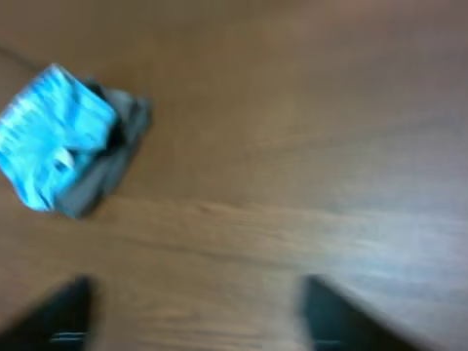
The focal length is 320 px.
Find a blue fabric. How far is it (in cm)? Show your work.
Pixel: (56, 121)
Endpoints: (10, 180), (87, 88)
Size in the image = sqrt((87 - 10)^2 + (180 - 88)^2) = 120 px
Real size ≈ 22.9 cm
Distance from the camera = focal length * real size / size in the image = 320 * 22.9 / 120 = 61.1 cm
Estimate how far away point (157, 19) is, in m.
0.658
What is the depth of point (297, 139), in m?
0.458
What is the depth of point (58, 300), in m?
0.081
